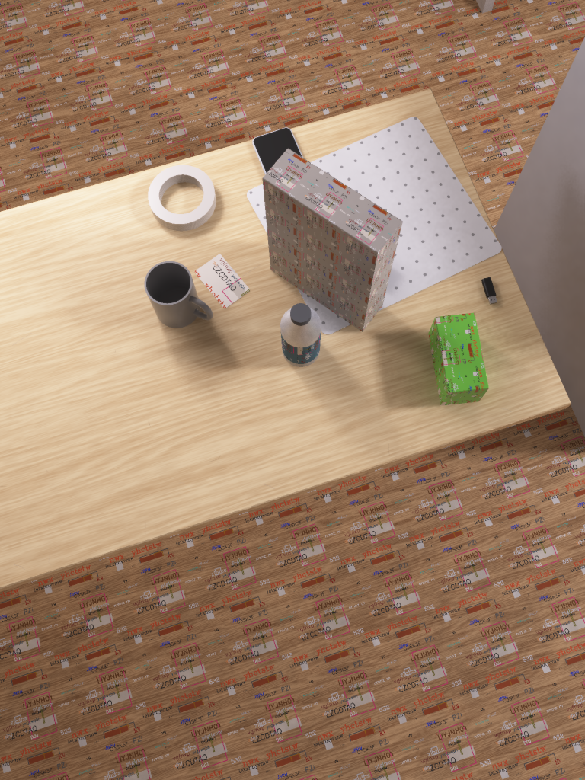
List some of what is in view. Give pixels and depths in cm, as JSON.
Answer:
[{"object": "mug", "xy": [171, 289], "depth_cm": 132.1}]

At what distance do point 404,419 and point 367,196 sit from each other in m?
0.40

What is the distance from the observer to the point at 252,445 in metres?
1.25

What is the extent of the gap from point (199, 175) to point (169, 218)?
3.69 inches

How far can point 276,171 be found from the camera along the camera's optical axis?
106.6 cm

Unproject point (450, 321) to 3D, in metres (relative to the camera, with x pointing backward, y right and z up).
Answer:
(-1.225, 0.243, 0.105)

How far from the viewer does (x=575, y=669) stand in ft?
6.00

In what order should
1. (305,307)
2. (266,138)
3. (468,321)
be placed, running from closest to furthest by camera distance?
(305,307)
(468,321)
(266,138)

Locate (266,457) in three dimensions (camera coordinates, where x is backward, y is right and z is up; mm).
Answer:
(-1240, -41, -105)

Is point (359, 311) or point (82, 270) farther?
point (82, 270)

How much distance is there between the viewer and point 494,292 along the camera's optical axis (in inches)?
51.39

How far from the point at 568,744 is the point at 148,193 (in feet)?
4.86

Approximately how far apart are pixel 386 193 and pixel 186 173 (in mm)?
345

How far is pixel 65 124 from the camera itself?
2.27 m

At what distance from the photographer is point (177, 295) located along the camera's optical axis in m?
1.32

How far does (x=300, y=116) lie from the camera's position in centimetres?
227.1

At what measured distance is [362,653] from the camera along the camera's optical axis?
184.4cm

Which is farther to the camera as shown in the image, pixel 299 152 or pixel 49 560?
pixel 299 152
